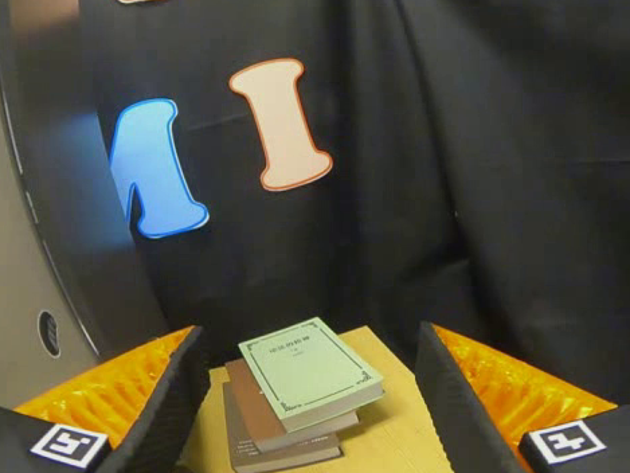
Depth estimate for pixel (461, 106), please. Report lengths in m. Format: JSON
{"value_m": 0.790}

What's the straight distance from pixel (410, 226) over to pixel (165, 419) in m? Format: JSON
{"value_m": 0.901}

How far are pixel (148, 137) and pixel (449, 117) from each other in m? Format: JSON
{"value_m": 0.619}

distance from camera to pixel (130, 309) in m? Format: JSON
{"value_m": 0.519}

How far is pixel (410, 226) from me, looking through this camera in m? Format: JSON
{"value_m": 0.961}

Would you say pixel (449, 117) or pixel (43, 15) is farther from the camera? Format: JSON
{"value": "pixel (449, 117)"}

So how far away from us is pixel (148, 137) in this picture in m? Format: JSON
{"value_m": 0.782}

